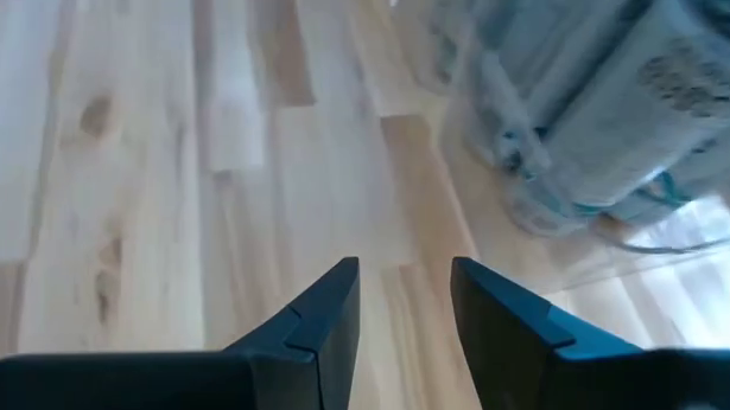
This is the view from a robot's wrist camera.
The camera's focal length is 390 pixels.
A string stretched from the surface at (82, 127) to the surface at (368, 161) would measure 0.197 meters.
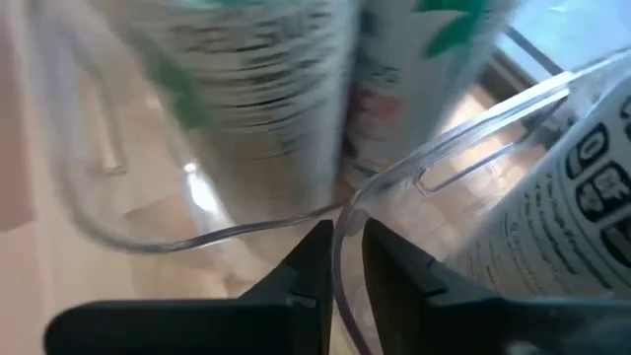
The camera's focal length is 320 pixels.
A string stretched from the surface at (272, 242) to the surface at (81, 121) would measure 0.166 meters.
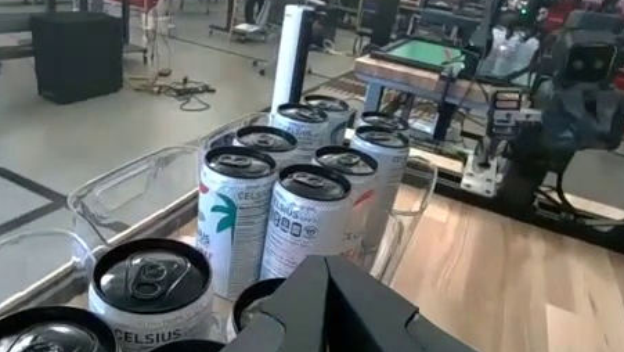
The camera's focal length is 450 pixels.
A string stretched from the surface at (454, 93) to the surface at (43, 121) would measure 2.630 meters.
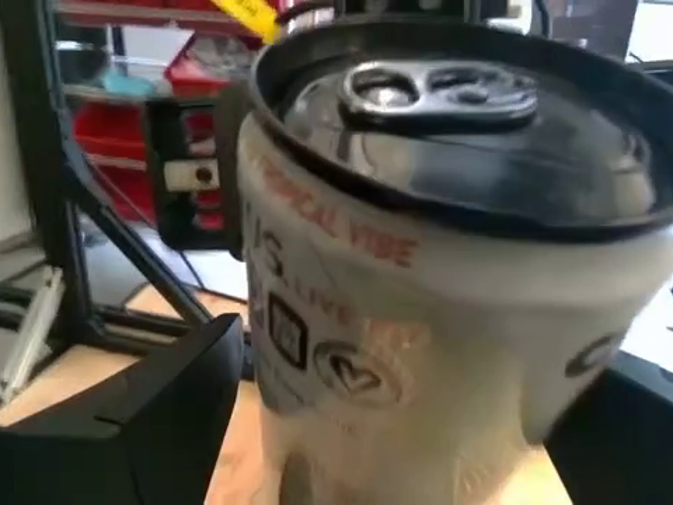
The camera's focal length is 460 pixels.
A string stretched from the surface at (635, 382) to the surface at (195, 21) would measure 2.310 meters.
